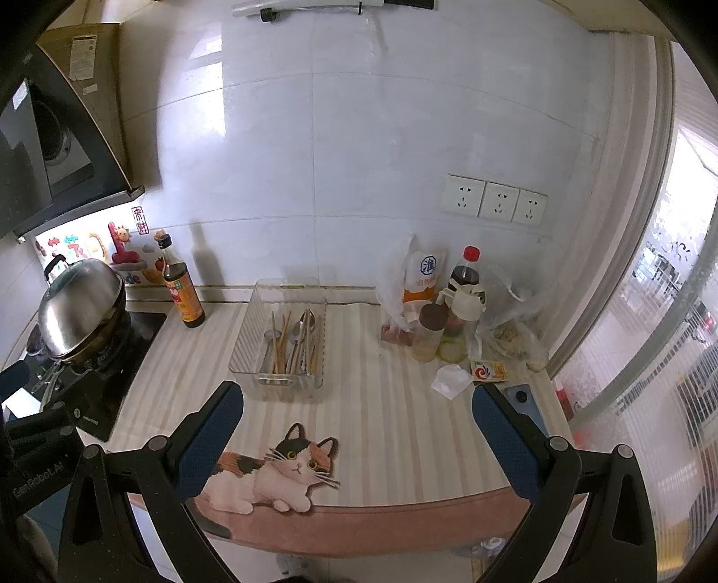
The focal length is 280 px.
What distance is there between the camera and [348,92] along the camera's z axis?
38.4 centimetres

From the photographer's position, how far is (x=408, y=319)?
0.57 metres

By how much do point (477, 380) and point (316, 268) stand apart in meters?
0.45

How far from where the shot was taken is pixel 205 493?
0.32 meters

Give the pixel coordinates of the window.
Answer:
[664, 278]

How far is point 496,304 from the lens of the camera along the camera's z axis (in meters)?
0.58

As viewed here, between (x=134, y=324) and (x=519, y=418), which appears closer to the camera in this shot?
(x=519, y=418)

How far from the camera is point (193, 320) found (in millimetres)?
603

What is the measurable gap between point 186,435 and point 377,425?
0.44 meters

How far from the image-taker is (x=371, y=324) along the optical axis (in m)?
0.66

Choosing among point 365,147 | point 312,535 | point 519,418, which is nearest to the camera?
point 519,418

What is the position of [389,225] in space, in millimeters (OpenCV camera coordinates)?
(64, -182, 577)

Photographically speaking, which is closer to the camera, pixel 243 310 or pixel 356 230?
pixel 356 230

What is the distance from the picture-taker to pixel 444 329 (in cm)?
54.9

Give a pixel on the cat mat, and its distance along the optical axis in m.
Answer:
[278,476], 0.375 m

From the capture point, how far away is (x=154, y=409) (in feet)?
1.38

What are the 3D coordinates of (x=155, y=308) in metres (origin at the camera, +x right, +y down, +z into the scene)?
(-0.607, -0.004, 0.657)

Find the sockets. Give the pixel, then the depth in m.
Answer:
(494, 202), 0.532 m

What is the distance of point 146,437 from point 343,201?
0.63 m

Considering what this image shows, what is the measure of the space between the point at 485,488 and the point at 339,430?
28.3 centimetres
